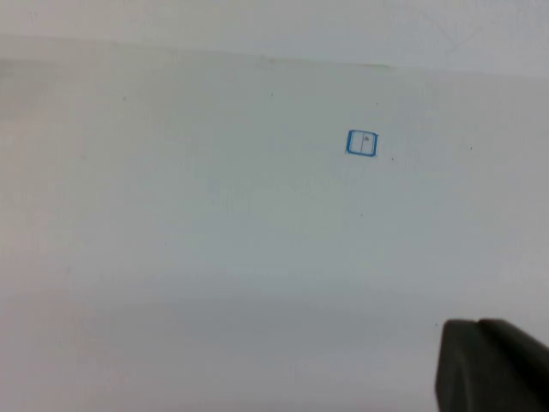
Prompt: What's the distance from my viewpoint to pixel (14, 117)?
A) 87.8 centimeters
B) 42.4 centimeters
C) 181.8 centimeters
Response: B

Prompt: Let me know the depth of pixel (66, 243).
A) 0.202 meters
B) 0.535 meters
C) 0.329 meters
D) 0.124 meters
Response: C

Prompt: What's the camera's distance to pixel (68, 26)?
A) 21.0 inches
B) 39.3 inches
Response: A

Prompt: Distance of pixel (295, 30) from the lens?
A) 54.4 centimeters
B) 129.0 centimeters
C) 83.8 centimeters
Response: A

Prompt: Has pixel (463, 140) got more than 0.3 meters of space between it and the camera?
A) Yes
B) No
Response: A

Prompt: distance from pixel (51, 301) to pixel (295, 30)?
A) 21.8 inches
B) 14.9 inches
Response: B

